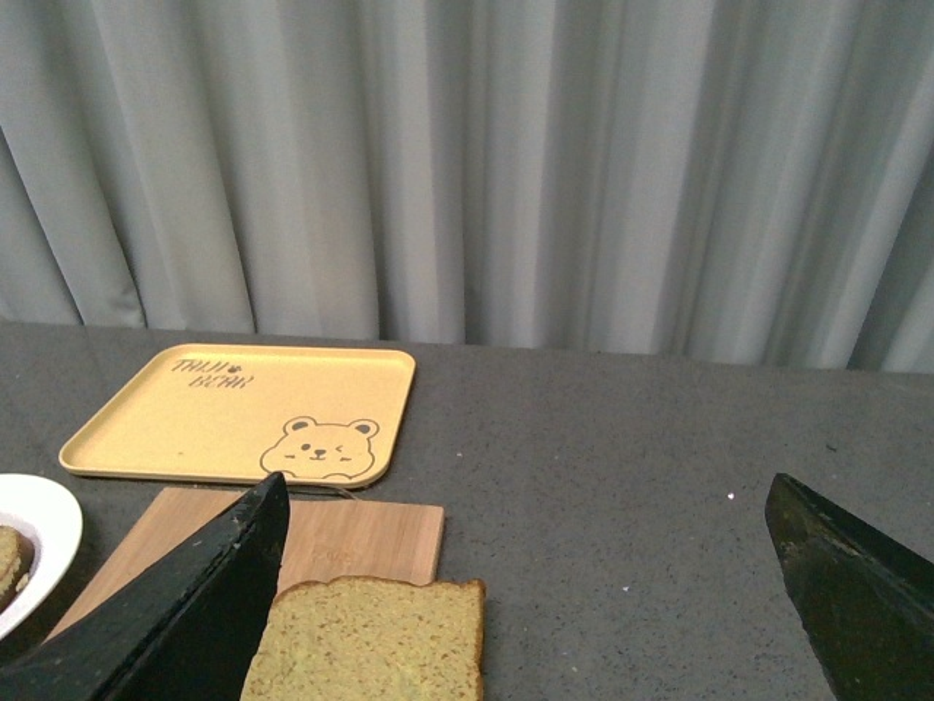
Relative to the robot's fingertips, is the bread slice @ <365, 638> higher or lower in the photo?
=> lower
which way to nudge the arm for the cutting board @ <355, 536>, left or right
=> left
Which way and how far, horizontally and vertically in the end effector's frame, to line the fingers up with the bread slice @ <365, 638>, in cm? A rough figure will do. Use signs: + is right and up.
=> [-7, -26]
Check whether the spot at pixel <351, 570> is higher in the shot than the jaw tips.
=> no
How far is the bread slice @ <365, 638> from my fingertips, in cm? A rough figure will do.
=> 30
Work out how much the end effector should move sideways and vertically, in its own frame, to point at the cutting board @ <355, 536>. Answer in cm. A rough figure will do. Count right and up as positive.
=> [-9, -27]
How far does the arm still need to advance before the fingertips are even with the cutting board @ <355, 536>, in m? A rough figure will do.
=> 0.24
